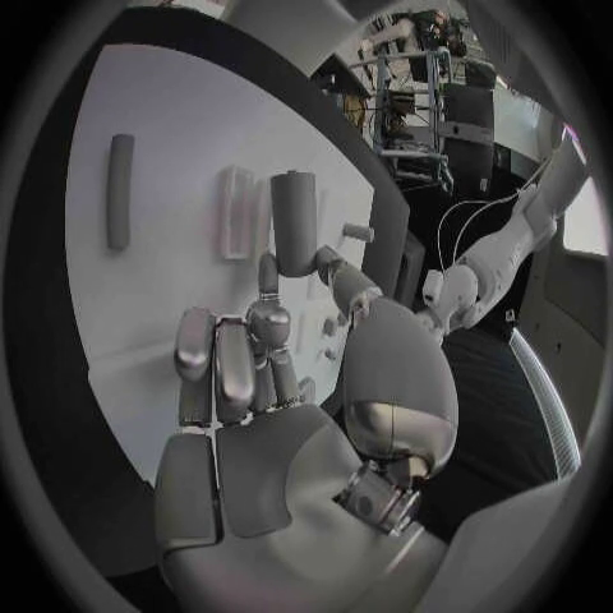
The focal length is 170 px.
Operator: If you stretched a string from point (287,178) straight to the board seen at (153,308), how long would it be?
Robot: approximately 11.9 cm
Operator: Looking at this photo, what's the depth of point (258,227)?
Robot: approximately 14.2 cm
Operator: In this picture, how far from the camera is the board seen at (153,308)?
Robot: approximately 9.5 cm
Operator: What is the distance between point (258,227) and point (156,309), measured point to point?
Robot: approximately 9.9 cm
